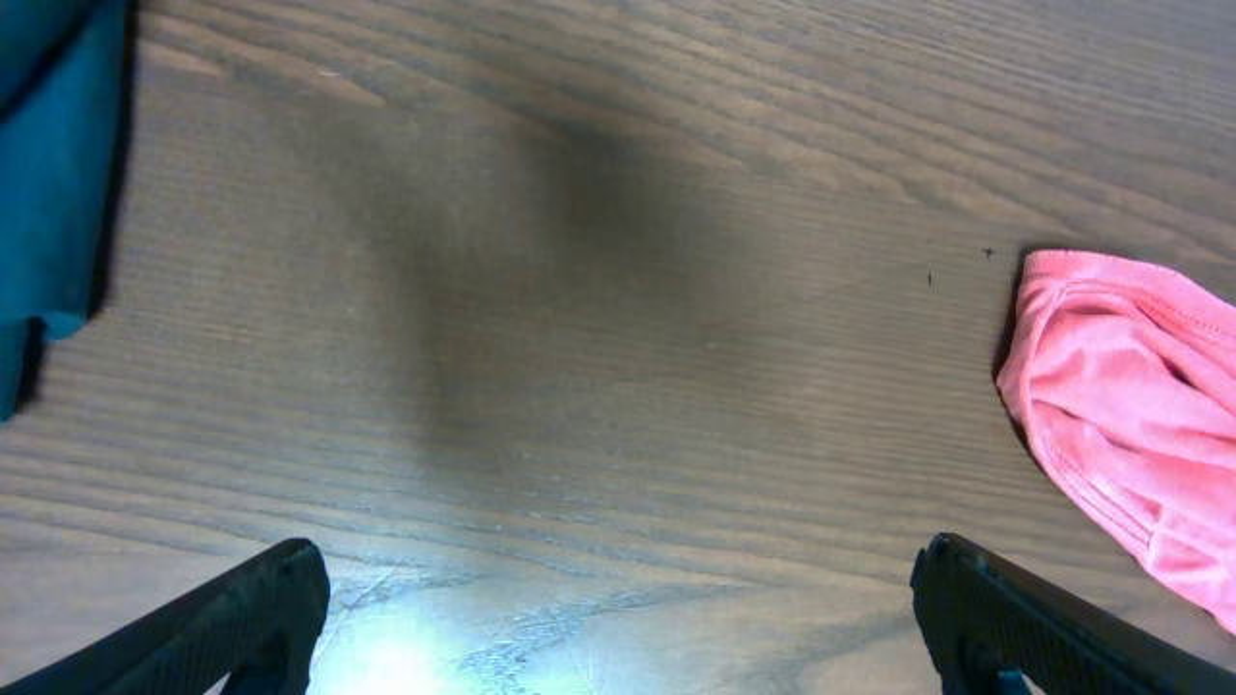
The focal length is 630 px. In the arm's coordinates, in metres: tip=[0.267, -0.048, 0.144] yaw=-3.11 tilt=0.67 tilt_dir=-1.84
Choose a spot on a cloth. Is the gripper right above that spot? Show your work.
Cloth: pixel (1117, 375)
Spot straight below the gripper: (528, 505)
Gap right in the picture ~ 0.279 m
Gap up in the picture ~ 0.060 m
Picture right, in the arm's axes = (cos(yaw), sin(yaw)) = (cos(-3.11), sin(-3.11)) = (-1.000, -0.032)
Picture up, in the arm's axes = (-sin(yaw), cos(yaw)) = (0.032, -1.000)
Move = gap right * picture right + gap up * picture up = 0.279 * (-1.000, -0.032) + 0.060 * (0.032, -1.000) = (-0.277, -0.069) m
Goal = tip + move = (0.267, -0.048) + (-0.277, -0.069) = (-0.010, -0.117) m
Length of the move = sqrt((-0.277)**2 + (-0.069)**2) = 0.285 m
Lined up (within 0.02 m)? 0.285 >= 0.02, so no
